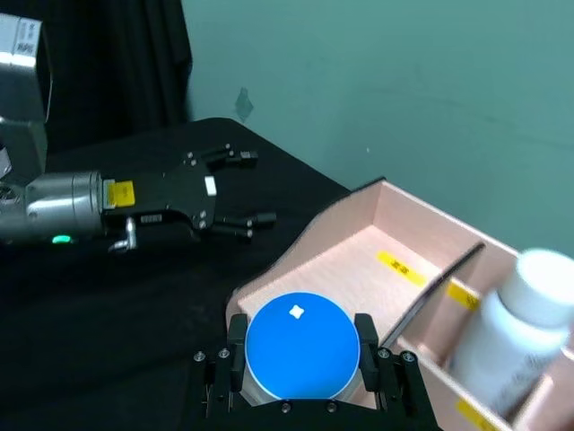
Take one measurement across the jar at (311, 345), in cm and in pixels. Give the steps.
Real size ≈ 4.6 cm
Edge pixels: (246, 345), (359, 345)
Size in the image = 359 - 246 = 113 px
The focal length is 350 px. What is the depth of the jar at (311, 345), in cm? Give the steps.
Depth = focal length × real size / size in the image = 350 × 4.6 / 113 = 14.2 cm
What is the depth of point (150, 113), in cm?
88.8
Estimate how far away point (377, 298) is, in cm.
29.8
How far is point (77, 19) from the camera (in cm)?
77.0
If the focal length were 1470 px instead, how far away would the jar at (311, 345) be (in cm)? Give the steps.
Depth = focal length × real size / size in the image = 1470 × 4.6 / 113 = 59.8 cm
